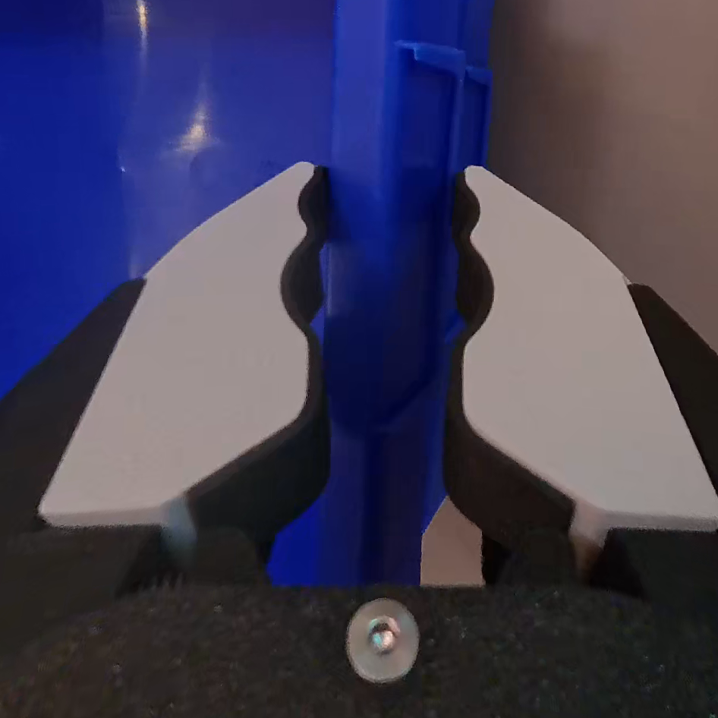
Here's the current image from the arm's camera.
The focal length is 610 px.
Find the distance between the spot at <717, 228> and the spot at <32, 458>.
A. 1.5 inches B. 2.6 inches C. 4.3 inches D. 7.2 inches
D.
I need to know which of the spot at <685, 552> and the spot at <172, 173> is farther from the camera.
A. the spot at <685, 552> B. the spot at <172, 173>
B.
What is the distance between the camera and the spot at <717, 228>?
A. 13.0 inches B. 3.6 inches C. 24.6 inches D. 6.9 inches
D.
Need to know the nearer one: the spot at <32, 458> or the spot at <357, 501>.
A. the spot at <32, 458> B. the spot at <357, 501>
A.
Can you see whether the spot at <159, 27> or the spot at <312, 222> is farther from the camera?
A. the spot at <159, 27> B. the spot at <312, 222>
A.
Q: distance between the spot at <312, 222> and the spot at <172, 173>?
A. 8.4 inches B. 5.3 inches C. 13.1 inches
B.
